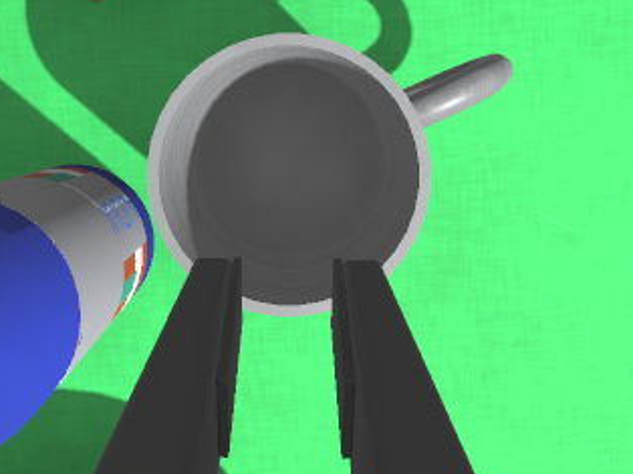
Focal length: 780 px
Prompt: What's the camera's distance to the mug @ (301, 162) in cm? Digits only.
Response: 28.8

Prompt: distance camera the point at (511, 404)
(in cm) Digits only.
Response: 31.0

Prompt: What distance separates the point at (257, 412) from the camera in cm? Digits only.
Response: 30.7

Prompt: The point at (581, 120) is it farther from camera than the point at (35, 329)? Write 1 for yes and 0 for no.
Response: 1

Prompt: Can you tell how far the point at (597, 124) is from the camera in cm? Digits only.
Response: 29.3

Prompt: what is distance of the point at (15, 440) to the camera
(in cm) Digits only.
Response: 30.6

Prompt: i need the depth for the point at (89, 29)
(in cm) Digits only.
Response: 28.1

